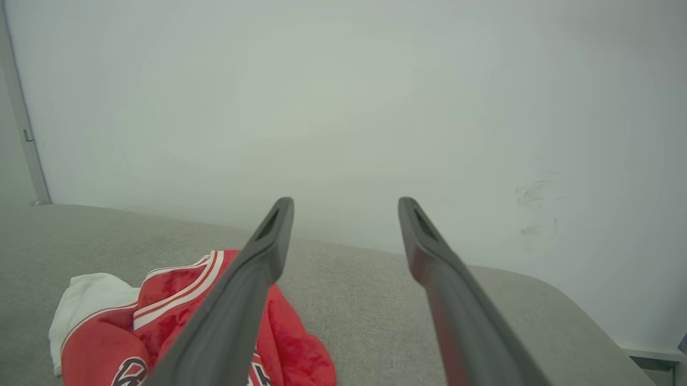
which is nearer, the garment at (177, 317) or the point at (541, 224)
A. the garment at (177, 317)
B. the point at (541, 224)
A
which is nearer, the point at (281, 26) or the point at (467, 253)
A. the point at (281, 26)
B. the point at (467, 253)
A
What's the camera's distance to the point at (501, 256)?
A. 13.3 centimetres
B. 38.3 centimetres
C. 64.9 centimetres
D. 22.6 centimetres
C
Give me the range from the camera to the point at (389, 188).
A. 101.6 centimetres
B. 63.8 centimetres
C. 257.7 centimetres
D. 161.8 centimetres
B
